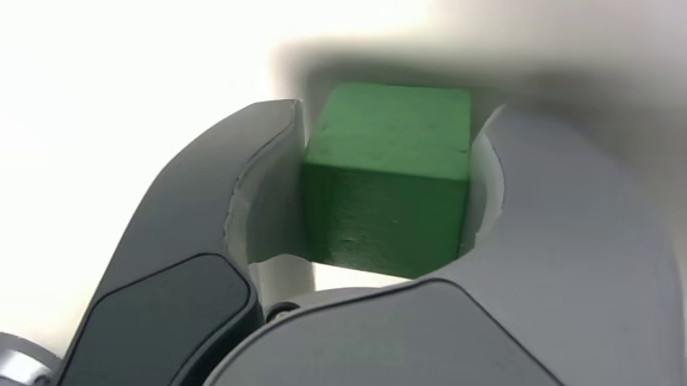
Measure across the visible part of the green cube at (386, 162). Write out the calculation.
True size ~ 5.2 cm
Edges: (380, 272), (391, 85)
Size in the image = sqrt((391 - 380)**2 + (272 - 85)**2) = 187 px
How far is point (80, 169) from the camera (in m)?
0.220
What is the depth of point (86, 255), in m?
0.270
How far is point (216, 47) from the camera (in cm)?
15.4
